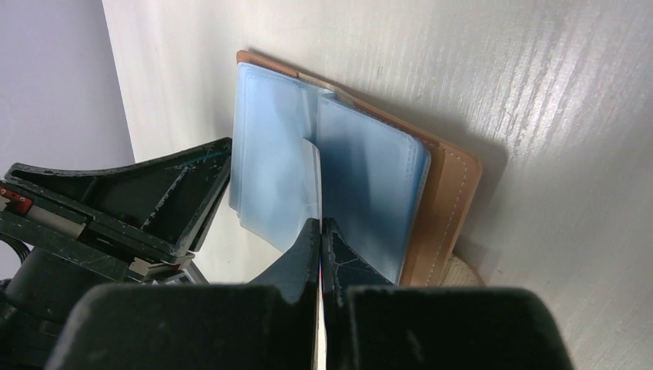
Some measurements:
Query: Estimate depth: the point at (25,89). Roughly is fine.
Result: 45 centimeters
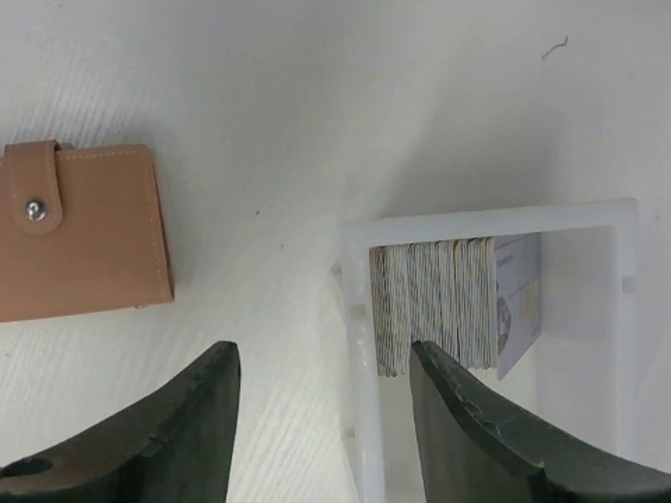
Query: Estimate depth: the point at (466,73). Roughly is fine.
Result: 31 centimeters
